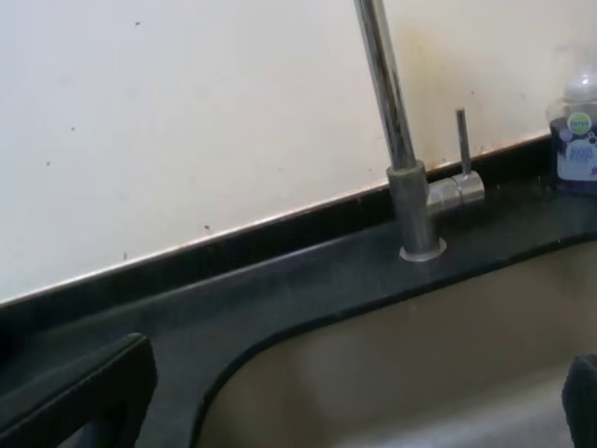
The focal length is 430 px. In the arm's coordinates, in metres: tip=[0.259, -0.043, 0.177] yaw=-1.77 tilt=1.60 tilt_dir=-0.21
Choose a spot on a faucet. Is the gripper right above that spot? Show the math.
Faucet: at (422, 201)
Spot straight below the gripper: below the picture
Error right in the picture ~ 0.025 m
Error up in the picture ~ 0.288 m
Picture right, in the arm's axes = (cos(yaw), sin(yaw)) = (cos(-1.77), sin(-1.77)) = (-0.198, -0.980)
Picture up, in the arm's axes = (-sin(yaw), cos(yaw)) = (0.980, -0.198)
Move = error right * picture right + error up * picture up = 0.025 * (-0.198, -0.980) + 0.288 * (0.980, -0.198) = (0.277, -0.082) m
Target = tip + move = (0.259, -0.043) + (0.277, -0.082) = (0.536, -0.125) m
Length of the move = sqrt(0.277**2 + (-0.082)**2) = 0.289 m
Lined up (within 0.02 m)? 0.289 >= 0.02, so no
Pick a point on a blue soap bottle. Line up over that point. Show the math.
Blue soap bottle: at (589, 113)
Spot straight below the gripper: below the picture
Error right in the picture ~ 0.214 m
Error up in the picture ~ 0.367 m
Picture right, in the arm's axes = (cos(yaw), sin(yaw)) = (cos(-1.77), sin(-1.77)) = (-0.198, -0.980)
Picture up, in the arm's axes = (-sin(yaw), cos(yaw)) = (0.980, -0.198)
Move = error right * picture right + error up * picture up = 0.214 * (-0.198, -0.980) + 0.367 * (0.980, -0.198) = (0.317, -0.282) m
Target = tip + move = (0.259, -0.043) + (0.317, -0.282) = (0.576, -0.325) m
Length of the move = sqrt(0.317**2 + (-0.282)**2) = 0.424 m
Lined up before the move (within 0.02 m)? 0.424 >= 0.02, so no
